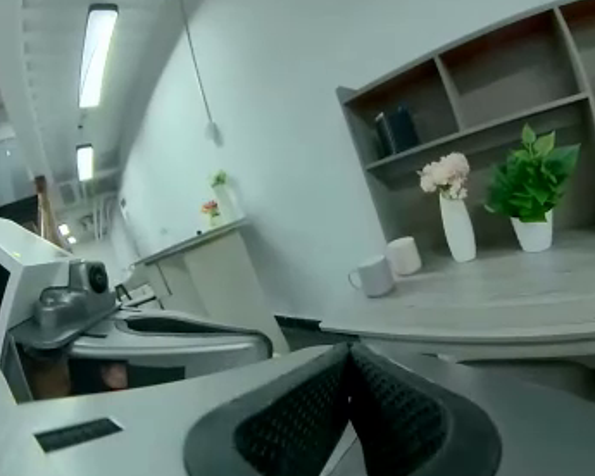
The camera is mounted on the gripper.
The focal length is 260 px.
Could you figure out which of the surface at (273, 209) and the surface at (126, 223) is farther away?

The surface at (126, 223)

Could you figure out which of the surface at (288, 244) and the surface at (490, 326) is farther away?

The surface at (288, 244)

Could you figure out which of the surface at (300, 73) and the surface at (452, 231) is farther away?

The surface at (300, 73)

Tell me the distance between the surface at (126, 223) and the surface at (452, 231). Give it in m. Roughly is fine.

5.4 m

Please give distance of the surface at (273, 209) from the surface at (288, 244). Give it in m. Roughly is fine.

0.2 m

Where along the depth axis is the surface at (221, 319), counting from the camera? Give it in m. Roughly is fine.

1.2 m

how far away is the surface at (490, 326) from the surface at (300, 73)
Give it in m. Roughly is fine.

1.1 m

